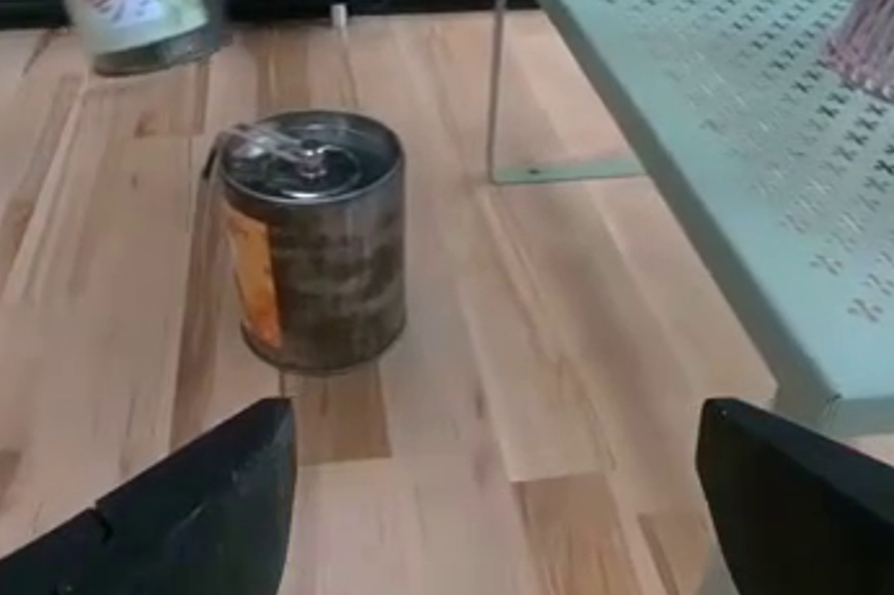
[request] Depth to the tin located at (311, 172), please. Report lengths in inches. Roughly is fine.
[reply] Estimated at 13 inches.
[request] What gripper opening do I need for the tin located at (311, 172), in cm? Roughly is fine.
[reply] It measures about 7 centimeters.
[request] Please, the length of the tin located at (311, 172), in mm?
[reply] I'd say 111 millimeters.
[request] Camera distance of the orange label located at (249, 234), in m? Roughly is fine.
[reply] Depth: 0.33 meters.
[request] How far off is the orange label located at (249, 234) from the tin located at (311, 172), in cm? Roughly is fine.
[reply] Around 3 centimeters.
